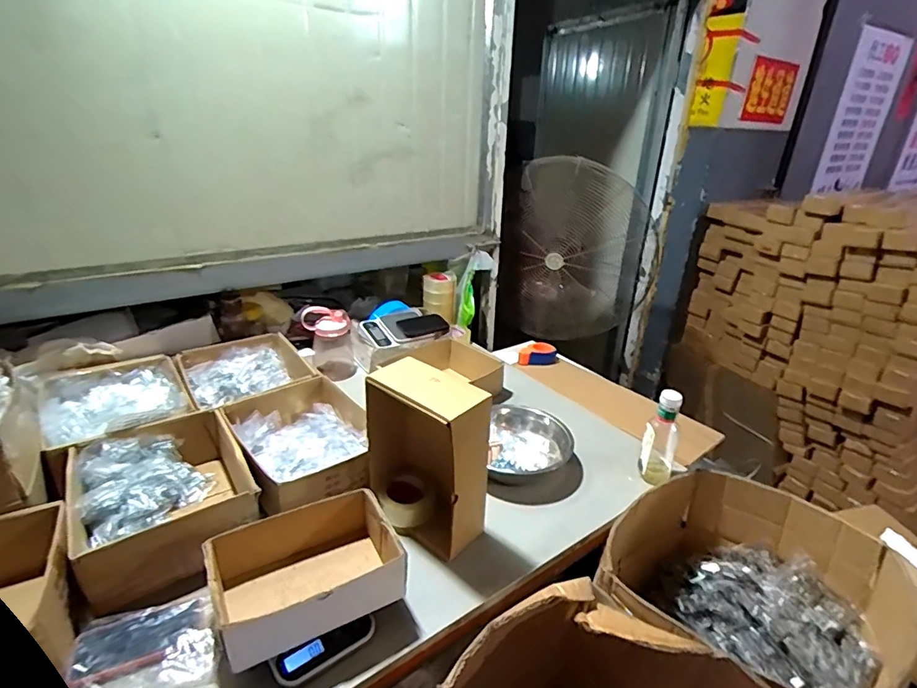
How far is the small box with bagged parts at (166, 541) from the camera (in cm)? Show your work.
Opposite edges: (67, 555), (259, 487)
Real size ≈ 38.2 cm
Size in the image = √((259 − 67)² + (555 − 487)²) = 204 px
Focal length ≈ 490 px
Distance = focal length × real size / size in the image = 490 × 38.2 / 204 = 91.8 cm
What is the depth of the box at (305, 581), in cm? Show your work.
Opposite edges: (214, 610), (398, 537)
Real size ≈ 30.5 cm
Size in the image = √((398 − 214)² + (610 − 537)²) = 198 px
Distance = focal length × real size / size in the image = 490 × 30.5 / 198 = 75.5 cm
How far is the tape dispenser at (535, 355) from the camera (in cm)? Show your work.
Opposite edges: (518, 354), (557, 353)
Real size ≈ 14.2 cm
Size in the image = √((557 − 518)² + (354 − 353)²) = 39 px
Distance = focal length × real size / size in the image = 490 × 14.2 / 39 = 178.4 cm
